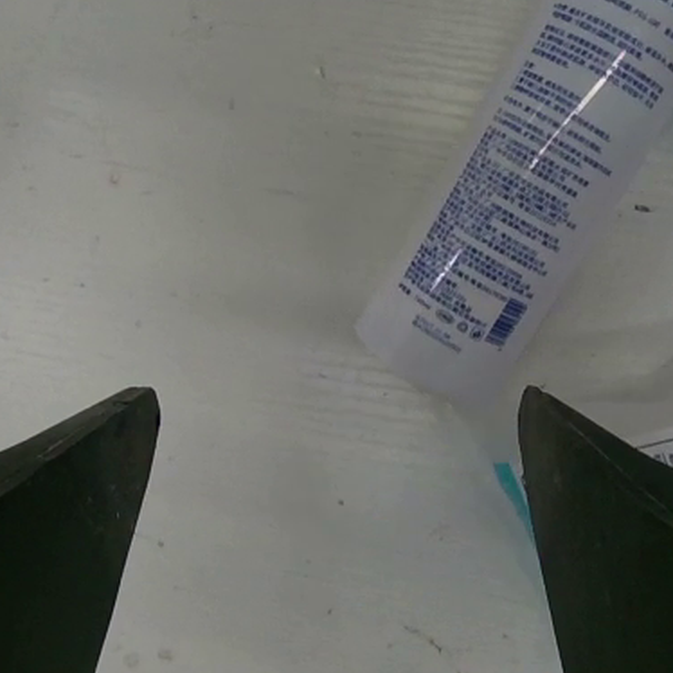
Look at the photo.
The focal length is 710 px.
Input: If a printed copy of the photo were rotated by 180 degrees once, where would the smooth white-blue tube be, left or right?
Output: left
Input: Should the operator aim the camera further right or left to frame the smooth white-blue tube in the middle?
Output: right
